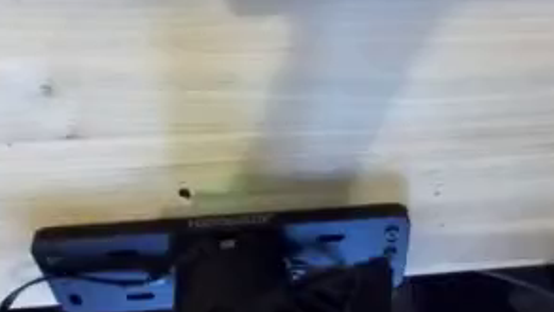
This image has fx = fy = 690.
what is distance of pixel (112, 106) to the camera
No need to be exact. Close to 33 centimetres.
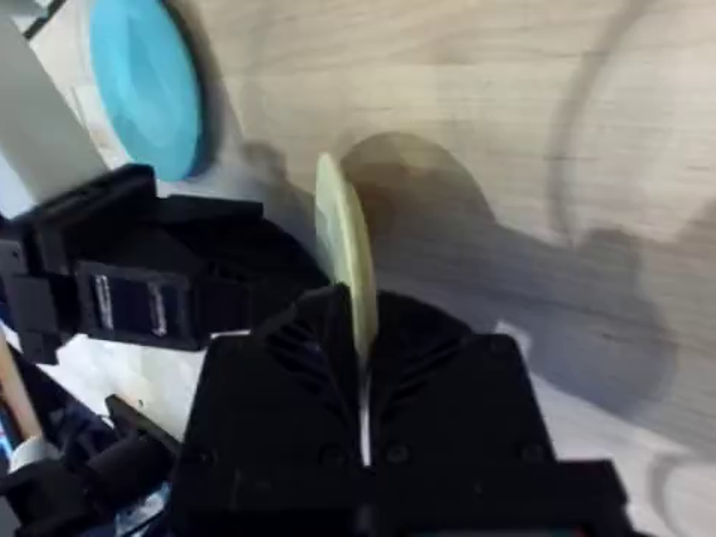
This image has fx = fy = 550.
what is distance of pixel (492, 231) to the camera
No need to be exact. Close to 20 centimetres.
